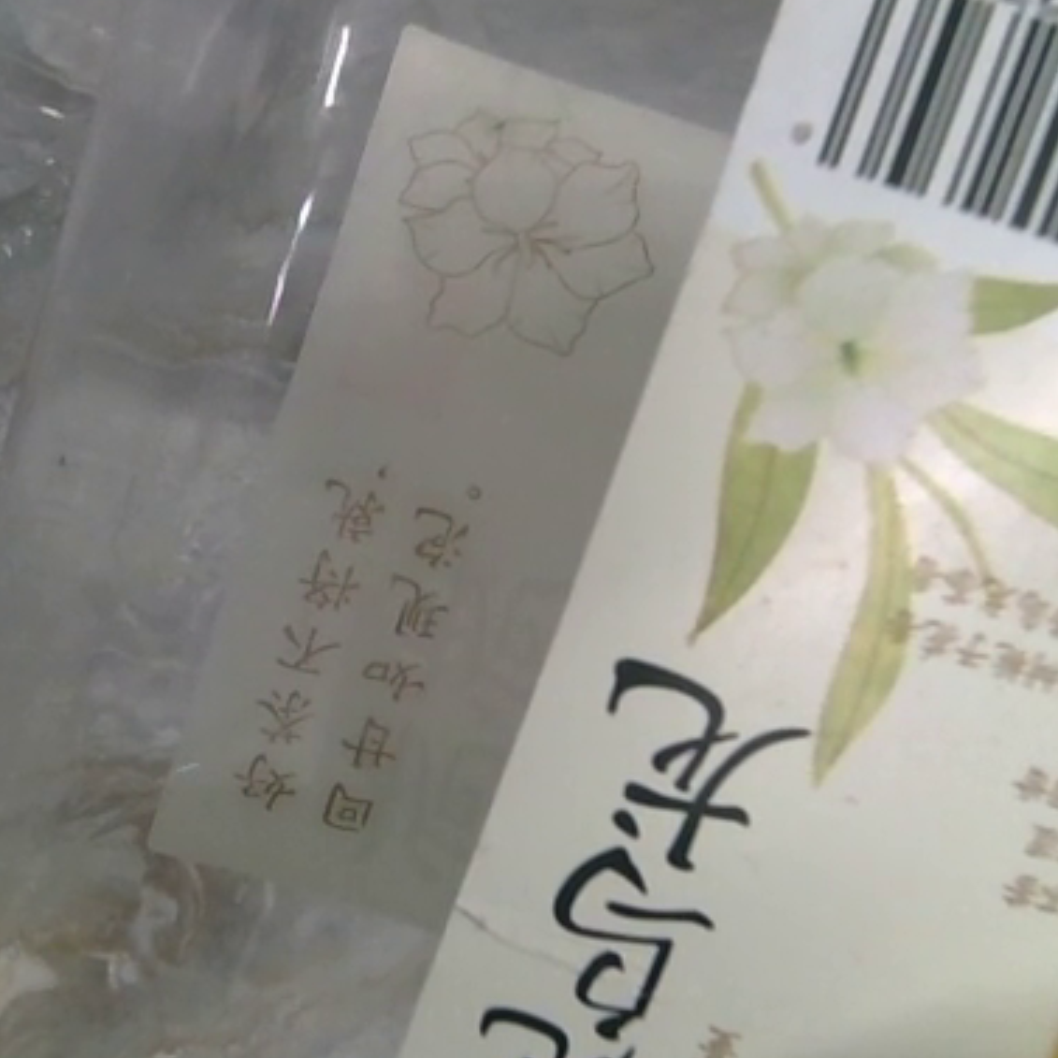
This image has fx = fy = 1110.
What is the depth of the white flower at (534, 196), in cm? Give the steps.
True size ~ 1.9 cm
Opposite edges: (509, 328), (549, 122)
Size in pixels = sqrt((549 - 509)**2 + (328 - 122)**2) = 210 px
Distance = focal length * true size / size in pixels = 1110 * 1.9 / 210 = 10.0 cm
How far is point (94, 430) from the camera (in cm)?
24.5
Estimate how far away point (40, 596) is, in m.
0.232
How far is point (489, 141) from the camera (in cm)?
10.0
